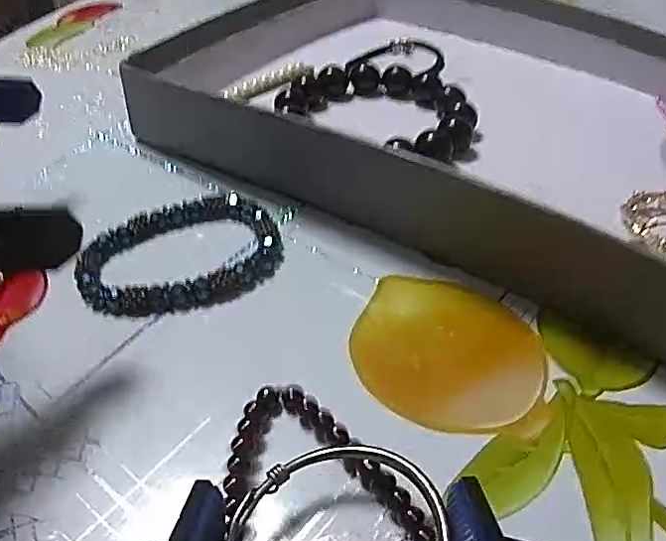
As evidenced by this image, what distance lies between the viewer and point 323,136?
189 mm

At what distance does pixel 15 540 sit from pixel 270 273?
0.363 ft

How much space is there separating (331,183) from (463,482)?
4.62 inches

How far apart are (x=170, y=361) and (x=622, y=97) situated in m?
0.257

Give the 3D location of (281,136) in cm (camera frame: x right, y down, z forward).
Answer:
(-1.7, -4.5, 20.1)

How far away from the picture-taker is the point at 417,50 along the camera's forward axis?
0.325 m

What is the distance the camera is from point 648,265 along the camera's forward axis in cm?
14.3

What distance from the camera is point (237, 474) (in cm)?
14.0

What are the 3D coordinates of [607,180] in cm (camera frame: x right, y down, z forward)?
(11.1, -3.9, 22.9)

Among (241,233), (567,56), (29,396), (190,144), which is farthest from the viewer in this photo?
(567,56)

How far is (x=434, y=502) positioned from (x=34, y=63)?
1.248 ft

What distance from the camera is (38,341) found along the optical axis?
17.6 centimetres

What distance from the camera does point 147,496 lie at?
5.35 inches

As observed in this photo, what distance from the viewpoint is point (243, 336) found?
0.573 ft

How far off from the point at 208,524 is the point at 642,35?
305 mm

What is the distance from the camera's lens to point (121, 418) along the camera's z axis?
0.154 metres

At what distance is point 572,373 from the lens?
161 millimetres

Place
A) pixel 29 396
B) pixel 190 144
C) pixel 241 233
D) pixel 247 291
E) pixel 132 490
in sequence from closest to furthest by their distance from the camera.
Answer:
pixel 132 490 → pixel 29 396 → pixel 247 291 → pixel 241 233 → pixel 190 144

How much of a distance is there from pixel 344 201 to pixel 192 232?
5.5 centimetres

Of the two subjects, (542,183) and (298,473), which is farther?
(542,183)

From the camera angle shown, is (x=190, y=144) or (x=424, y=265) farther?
(x=190, y=144)

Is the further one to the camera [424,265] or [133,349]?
[424,265]

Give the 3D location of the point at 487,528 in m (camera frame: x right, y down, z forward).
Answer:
(0.027, 0.043, 0.095)
